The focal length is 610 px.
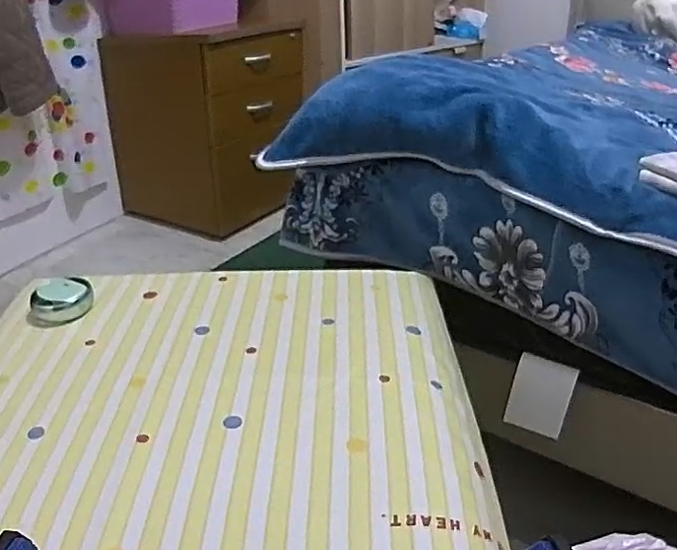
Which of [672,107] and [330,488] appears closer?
[330,488]

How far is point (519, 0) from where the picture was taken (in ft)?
8.153

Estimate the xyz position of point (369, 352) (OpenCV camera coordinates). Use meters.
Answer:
(0.028, 0.069, 0.545)

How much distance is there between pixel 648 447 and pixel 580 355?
6.38 inches

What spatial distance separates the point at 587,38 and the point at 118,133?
1.552 meters

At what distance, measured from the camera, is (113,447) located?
0.426m

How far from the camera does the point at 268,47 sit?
64.74 inches

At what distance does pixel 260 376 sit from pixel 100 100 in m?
1.531

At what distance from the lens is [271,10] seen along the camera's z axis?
5.756ft

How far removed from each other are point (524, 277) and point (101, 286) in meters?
0.493

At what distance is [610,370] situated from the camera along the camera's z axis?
70.8 cm

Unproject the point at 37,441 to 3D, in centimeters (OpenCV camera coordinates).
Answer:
(-23.9, 12.7, 42.9)

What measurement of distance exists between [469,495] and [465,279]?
385 mm

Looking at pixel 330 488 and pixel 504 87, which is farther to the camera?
pixel 504 87

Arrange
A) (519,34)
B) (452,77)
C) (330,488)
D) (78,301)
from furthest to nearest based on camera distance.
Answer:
1. (519,34)
2. (452,77)
3. (78,301)
4. (330,488)

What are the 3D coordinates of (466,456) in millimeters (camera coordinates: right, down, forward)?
(101, 138, 450)

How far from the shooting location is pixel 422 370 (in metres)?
0.530

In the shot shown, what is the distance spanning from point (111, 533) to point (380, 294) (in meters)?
0.376

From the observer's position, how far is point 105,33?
1664 millimetres

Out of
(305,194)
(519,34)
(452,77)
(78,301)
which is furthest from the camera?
(519,34)

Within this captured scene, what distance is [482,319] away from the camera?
78.7 centimetres

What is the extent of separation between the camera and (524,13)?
2504mm
